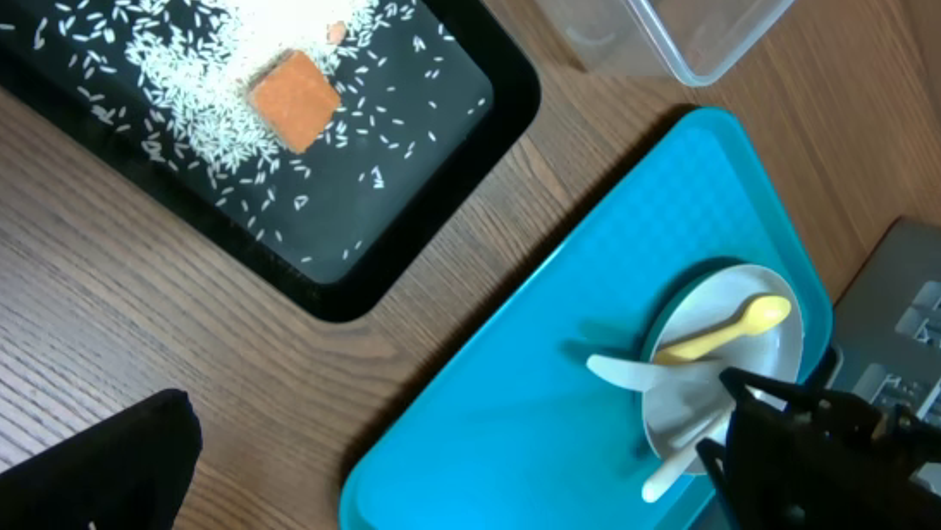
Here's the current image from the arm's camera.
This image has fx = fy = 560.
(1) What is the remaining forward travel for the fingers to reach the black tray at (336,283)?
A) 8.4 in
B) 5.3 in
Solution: A) 8.4 in
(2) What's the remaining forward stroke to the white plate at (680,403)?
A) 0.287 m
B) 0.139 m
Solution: A) 0.287 m
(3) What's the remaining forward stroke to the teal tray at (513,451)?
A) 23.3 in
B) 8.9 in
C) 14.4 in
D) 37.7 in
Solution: B) 8.9 in
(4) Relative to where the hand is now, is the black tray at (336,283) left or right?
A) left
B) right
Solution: A) left
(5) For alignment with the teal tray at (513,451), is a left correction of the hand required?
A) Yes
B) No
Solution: B) No
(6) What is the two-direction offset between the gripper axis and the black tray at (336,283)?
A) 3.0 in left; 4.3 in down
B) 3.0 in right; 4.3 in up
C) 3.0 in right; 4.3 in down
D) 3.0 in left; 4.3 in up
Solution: A) 3.0 in left; 4.3 in down
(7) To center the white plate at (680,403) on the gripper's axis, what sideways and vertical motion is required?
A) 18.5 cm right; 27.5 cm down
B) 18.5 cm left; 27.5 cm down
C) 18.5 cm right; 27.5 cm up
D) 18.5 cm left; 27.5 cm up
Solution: A) 18.5 cm right; 27.5 cm down
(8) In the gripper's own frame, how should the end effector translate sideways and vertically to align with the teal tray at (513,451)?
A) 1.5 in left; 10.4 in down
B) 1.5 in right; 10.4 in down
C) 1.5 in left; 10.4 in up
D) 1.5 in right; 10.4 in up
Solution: B) 1.5 in right; 10.4 in down
